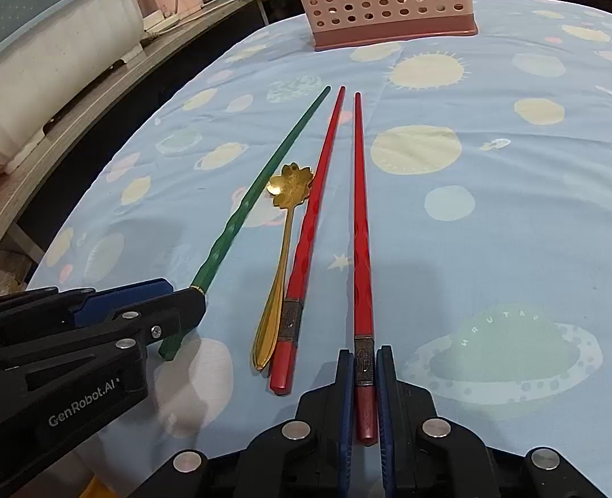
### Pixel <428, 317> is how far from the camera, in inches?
5.0

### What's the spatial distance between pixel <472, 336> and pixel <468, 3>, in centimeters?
34.3

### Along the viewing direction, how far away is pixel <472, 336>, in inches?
4.6

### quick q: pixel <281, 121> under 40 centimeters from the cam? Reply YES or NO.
YES

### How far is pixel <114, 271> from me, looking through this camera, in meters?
0.225

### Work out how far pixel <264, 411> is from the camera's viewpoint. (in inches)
5.0

